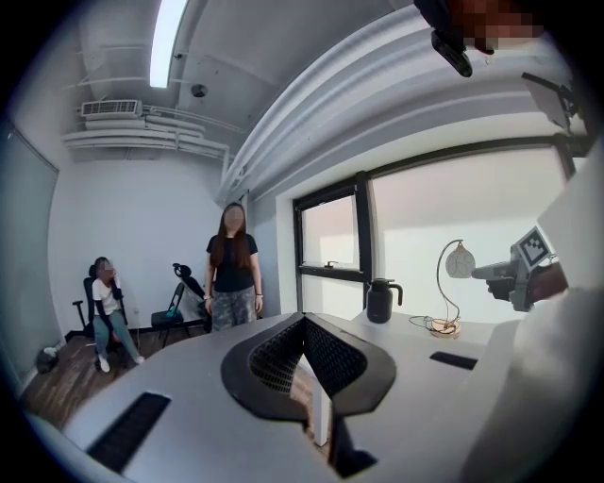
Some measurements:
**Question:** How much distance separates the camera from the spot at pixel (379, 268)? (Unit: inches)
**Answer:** 43.6

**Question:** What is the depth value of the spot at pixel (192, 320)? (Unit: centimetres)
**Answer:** 172.1

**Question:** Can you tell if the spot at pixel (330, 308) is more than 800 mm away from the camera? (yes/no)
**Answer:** yes

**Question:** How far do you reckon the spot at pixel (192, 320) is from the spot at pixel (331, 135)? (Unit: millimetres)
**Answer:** 2907

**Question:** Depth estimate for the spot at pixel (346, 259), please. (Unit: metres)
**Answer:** 1.340

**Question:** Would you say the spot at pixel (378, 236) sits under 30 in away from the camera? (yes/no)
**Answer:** no

